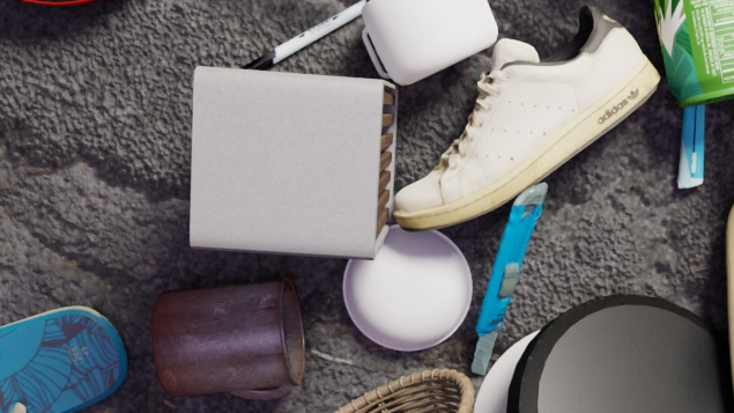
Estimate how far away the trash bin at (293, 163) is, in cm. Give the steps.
Edges: (190, 163), (394, 163)
Real size across the view ~ 14.8 cm
Size in the image = 394 - 190 = 204 px
Focal length ~ 1060 px
Depth = focal length * real size / size in the image = 1060 * 14.8 / 204 = 76.9 cm
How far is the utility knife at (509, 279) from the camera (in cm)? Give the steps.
Edges: (534, 184), (471, 373)
Real size across the view ~ 16.1 cm
Size in the image = sqrt((534 - 471)**2 + (373 - 184)**2) = 199 px
Depth = focal length * real size / size in the image = 1060 * 16.1 / 199 = 85.8 cm
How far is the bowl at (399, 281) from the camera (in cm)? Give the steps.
Edges: (342, 289), (473, 289)
Real size across the view ~ 10.9 cm
Size in the image = 473 - 342 = 131 px
Depth = focal length * real size / size in the image = 1060 * 10.9 / 131 = 88.2 cm
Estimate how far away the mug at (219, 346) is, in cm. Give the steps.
Edges: (151, 339), (304, 339)
Real size across the view ~ 12.6 cm
Size in the image = 304 - 151 = 153 px
Depth = focal length * real size / size in the image = 1060 * 12.6 / 153 = 87.3 cm
